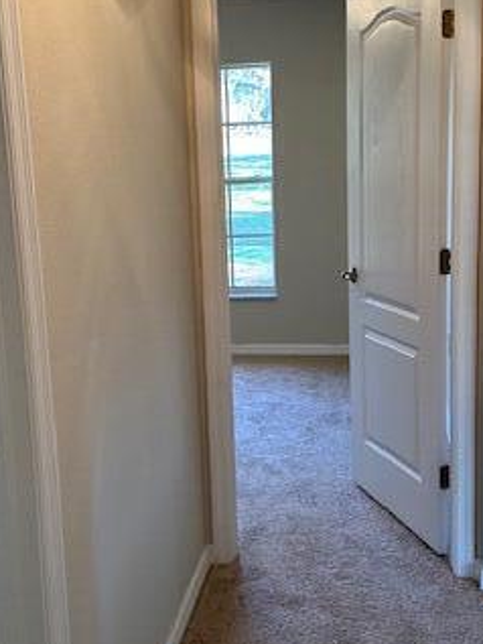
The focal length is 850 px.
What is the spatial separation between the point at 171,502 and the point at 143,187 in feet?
3.19

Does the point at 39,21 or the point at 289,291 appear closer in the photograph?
the point at 39,21

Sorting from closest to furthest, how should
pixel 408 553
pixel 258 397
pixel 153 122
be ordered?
1. pixel 153 122
2. pixel 408 553
3. pixel 258 397

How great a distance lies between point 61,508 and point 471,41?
74.8 inches

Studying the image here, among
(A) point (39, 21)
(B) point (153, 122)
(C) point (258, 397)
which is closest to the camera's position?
(A) point (39, 21)

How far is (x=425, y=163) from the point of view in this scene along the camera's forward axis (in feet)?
9.61

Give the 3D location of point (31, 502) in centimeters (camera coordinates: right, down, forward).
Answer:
(-40, 34, 161)

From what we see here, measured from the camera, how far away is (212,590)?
9.74 ft

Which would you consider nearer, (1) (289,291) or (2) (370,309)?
(2) (370,309)

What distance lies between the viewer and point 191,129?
2.85 metres

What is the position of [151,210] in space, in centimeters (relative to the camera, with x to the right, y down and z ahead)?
(-26, -32, 241)

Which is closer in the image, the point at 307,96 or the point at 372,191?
the point at 372,191

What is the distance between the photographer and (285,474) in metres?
3.99

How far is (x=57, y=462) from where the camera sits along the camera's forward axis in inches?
66.8

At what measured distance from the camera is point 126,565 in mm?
2159

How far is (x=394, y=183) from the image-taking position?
313cm

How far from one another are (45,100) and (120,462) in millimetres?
914

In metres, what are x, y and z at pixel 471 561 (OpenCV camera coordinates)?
(0.79, 0.82, 2.96)

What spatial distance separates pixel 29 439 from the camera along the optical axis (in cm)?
159

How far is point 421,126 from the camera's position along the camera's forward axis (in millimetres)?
2935

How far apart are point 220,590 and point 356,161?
5.61ft

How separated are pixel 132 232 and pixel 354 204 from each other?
1.43m

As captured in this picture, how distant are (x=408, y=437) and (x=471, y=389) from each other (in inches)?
17.4
